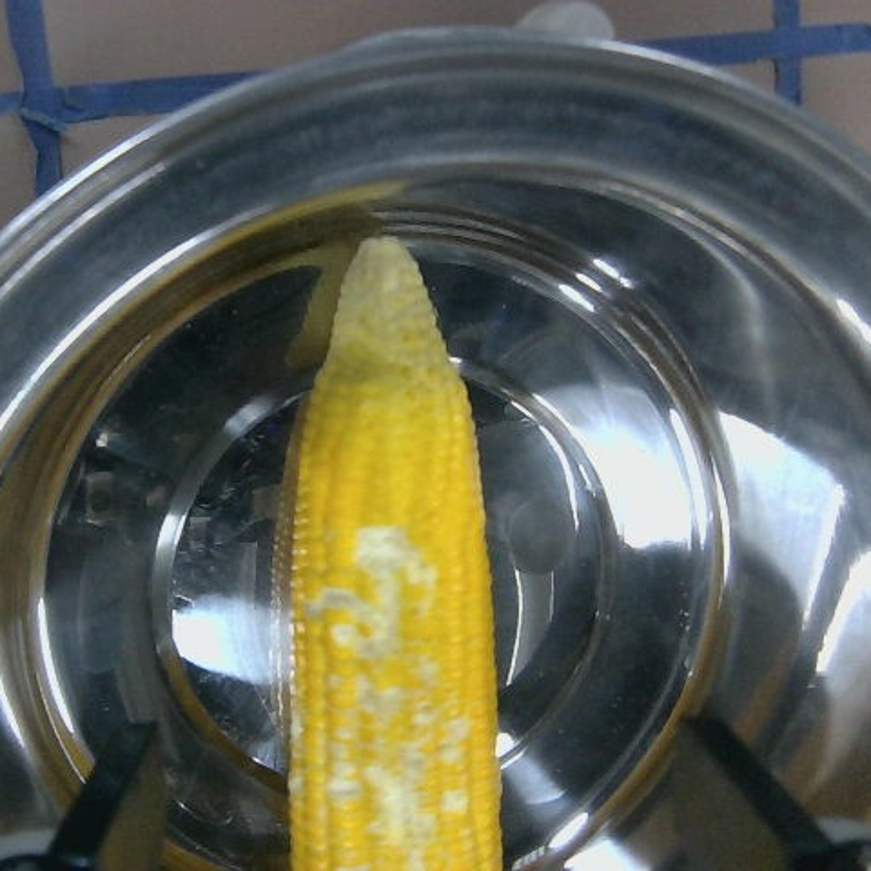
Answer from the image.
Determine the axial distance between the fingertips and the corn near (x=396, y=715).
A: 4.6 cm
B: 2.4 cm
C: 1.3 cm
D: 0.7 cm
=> B
